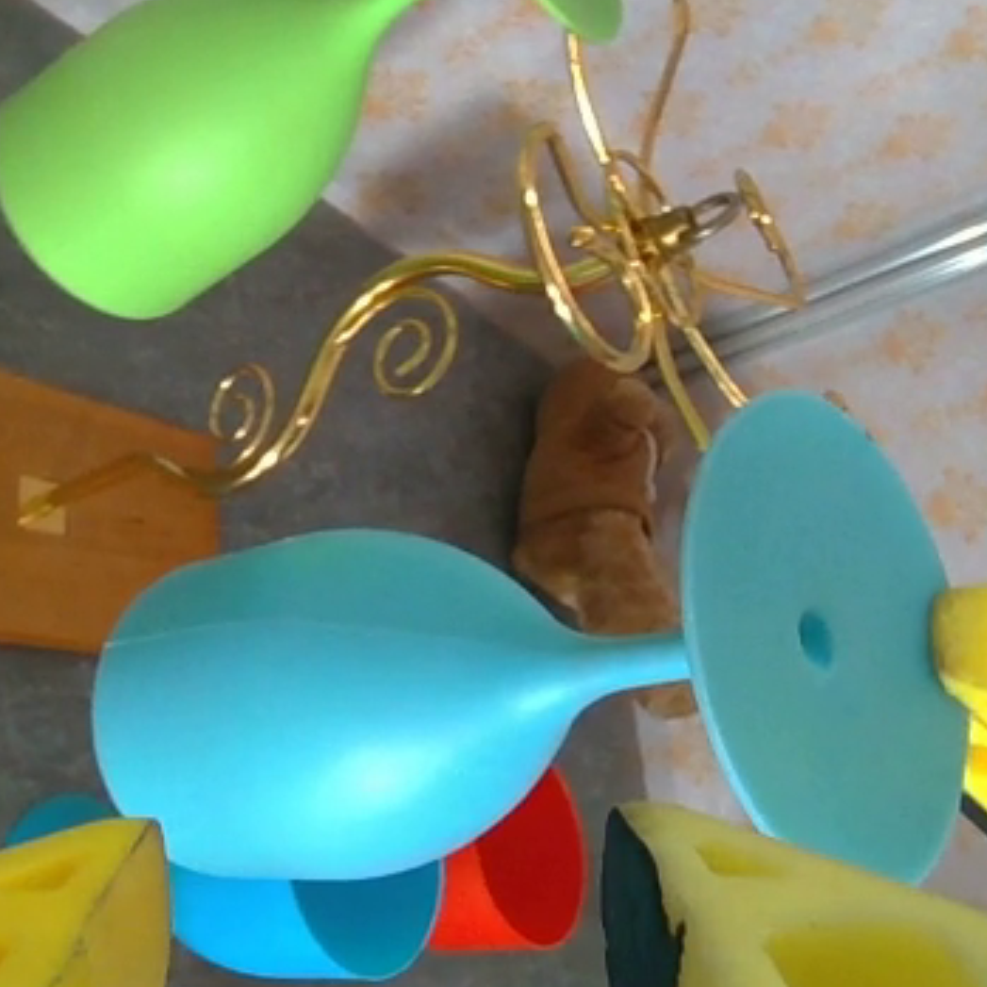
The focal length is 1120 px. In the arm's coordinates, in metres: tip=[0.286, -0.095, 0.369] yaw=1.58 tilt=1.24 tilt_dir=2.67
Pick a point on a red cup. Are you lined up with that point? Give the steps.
Red cup: at (518, 912)
Where the gripper would land if lowered vertically: left of the picture
Gap right in the picture ≈ 0.339 m
Gap up in the picture ≈ 0.057 m
Picture right, in the arm's axes = (cos(yaw), sin(yaw)) = (cos(1.58), sin(1.58)) = (-0.009, 1.000)
Picture up, in the arm's axes = (-sin(yaw), cos(yaw)) = (-1.000, -0.009)
Move = gap right × picture right + gap up × picture up = 0.339 × (-0.009, 1.000) + 0.057 × (-1.000, -0.009) = (-0.060, 0.338) m
New position = tip + move = (0.286, -0.095) + (-0.060, 0.338) = (0.226, 0.243) m
Distance to move = √((-0.060)² + 0.338²) = 0.343 m
Lined up (within 0.02 m)? 0.343 ≥ 0.02, so no
